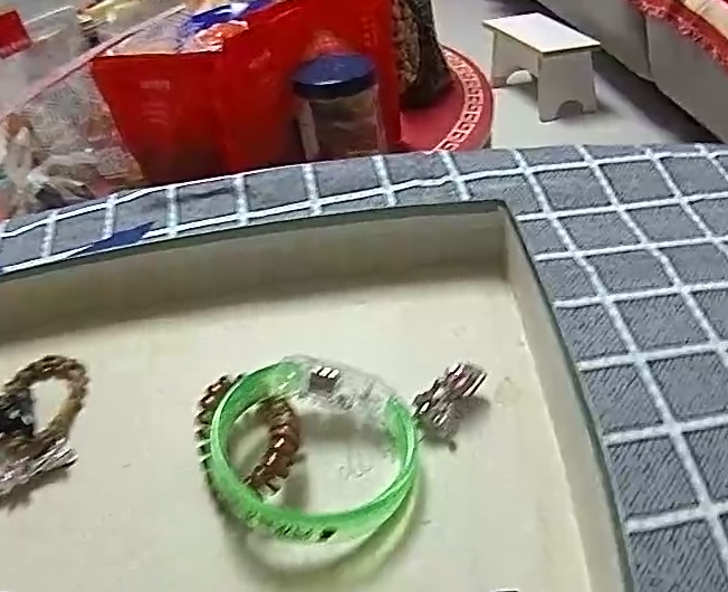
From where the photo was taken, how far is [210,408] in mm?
252

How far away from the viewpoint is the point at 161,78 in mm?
682

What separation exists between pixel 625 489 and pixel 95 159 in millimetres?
725

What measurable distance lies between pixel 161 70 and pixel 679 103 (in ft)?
3.826

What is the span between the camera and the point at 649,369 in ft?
0.920

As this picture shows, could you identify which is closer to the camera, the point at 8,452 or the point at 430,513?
the point at 430,513

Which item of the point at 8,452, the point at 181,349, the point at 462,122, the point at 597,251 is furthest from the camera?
the point at 462,122

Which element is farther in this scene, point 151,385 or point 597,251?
point 597,251

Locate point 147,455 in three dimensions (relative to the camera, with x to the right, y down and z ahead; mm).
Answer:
(-87, 64, 264)

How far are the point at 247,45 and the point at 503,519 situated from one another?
583mm

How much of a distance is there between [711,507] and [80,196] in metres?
0.754

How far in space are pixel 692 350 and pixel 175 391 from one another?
23.3 centimetres

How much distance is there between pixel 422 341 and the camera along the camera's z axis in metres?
0.301

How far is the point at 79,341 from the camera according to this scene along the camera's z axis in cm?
32.6

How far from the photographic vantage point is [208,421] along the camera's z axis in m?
0.248

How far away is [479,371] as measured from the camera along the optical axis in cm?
26.7

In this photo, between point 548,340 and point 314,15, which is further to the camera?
point 314,15

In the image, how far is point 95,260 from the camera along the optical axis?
1.077ft

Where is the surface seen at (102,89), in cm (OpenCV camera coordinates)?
(-28.0, -24.1, 70.9)

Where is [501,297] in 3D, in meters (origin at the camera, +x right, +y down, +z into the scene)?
(0.065, -0.001, 0.319)

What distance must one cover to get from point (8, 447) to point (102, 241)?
170 mm

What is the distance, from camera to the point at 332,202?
0.401 meters

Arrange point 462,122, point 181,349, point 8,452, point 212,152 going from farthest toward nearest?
point 462,122 → point 212,152 → point 181,349 → point 8,452
